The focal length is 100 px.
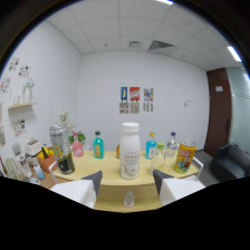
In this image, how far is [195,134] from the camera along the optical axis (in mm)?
2194

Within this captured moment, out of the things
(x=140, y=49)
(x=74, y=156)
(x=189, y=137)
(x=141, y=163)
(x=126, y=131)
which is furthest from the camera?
(x=189, y=137)

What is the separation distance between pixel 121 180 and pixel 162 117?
2.053 metres

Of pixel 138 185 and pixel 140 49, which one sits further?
pixel 140 49

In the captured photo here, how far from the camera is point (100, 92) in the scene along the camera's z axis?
193.2cm

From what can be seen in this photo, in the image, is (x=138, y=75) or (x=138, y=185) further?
(x=138, y=75)

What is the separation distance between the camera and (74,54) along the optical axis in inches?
53.49

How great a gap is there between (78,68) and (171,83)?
2143 mm

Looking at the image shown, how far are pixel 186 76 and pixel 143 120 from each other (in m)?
1.663

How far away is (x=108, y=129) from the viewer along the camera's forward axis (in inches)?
82.50

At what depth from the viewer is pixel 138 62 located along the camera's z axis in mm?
1816

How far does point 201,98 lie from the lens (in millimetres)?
1998

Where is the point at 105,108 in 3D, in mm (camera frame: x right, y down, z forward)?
(-412, -355, 2005)

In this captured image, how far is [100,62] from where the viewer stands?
179.2 centimetres

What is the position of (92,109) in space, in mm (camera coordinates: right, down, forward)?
(-709, -339, 2000)

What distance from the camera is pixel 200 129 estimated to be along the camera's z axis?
2.175m

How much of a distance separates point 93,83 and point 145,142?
176.4 centimetres

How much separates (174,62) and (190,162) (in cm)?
255.6

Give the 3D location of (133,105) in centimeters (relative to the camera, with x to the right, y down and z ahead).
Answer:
(17.4, -42.3, 200.7)

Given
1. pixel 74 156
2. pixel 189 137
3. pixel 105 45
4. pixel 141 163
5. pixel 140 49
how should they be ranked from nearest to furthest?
pixel 141 163 < pixel 74 156 < pixel 105 45 < pixel 140 49 < pixel 189 137

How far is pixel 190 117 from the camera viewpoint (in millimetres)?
2095

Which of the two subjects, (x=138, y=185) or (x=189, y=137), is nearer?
(x=138, y=185)

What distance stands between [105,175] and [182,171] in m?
0.228
